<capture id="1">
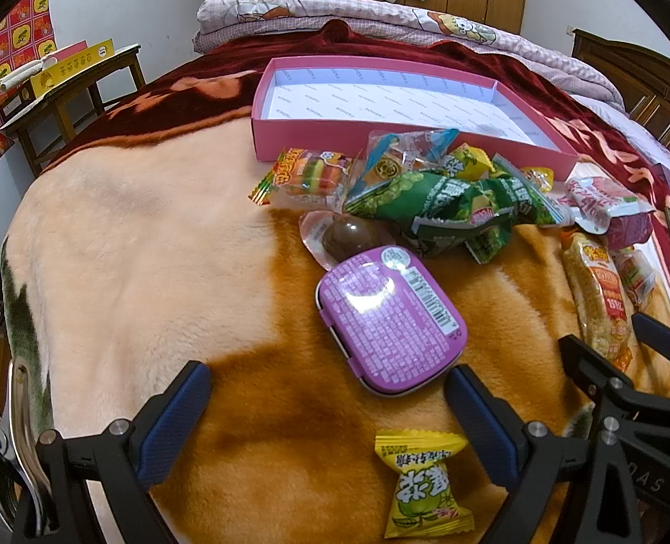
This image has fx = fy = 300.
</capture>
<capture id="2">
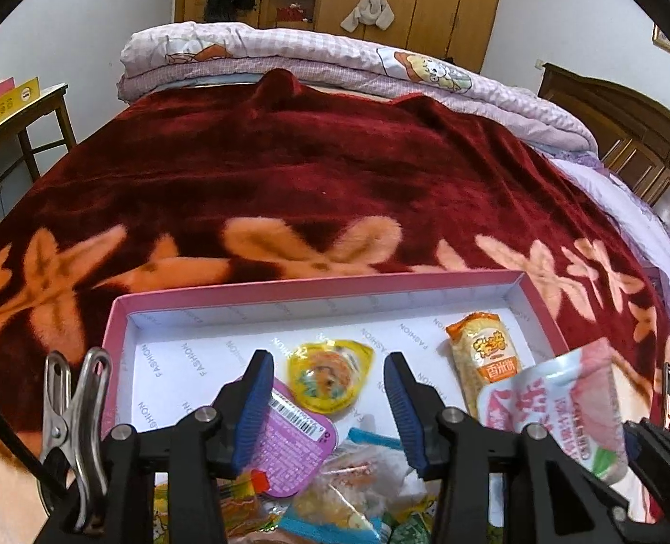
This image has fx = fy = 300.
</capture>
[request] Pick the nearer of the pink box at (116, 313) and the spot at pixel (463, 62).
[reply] pink box at (116, 313)
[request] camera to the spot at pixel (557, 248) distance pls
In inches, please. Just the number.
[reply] 12.5
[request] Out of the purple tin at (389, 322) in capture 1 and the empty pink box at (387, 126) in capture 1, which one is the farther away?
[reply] empty pink box
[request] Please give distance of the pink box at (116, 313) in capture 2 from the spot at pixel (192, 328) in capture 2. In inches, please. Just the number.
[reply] 1.8
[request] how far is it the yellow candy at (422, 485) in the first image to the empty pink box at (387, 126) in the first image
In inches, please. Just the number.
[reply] 7.2
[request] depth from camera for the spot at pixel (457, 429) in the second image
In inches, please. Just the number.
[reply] 2.7
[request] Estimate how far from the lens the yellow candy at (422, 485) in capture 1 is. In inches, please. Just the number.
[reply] 2.8
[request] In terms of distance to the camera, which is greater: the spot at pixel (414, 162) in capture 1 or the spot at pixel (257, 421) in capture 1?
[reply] spot at pixel (414, 162) in capture 1
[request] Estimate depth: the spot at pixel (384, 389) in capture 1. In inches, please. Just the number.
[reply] 3.7
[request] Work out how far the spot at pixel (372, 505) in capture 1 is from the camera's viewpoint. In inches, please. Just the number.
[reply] 3.1
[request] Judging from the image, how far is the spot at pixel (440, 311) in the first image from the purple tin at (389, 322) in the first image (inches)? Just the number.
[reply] 0.8
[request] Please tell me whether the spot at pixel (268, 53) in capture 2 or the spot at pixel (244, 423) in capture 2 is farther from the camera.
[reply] spot at pixel (268, 53) in capture 2
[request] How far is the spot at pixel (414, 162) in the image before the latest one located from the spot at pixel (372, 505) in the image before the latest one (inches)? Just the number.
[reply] 6.3
